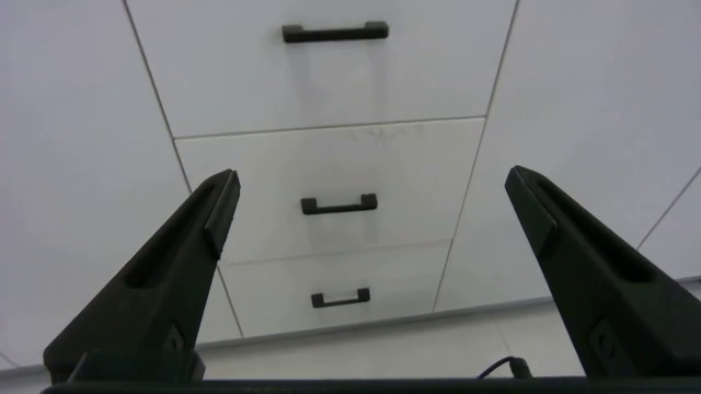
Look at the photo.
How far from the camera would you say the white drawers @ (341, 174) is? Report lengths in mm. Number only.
468
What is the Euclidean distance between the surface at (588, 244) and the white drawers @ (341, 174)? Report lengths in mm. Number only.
386
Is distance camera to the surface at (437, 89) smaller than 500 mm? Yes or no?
Yes
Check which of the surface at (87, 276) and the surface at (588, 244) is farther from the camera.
surface at (87, 276)
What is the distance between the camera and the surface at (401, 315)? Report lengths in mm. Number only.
694
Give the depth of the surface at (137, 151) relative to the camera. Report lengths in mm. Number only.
405
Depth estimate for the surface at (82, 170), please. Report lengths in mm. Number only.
408
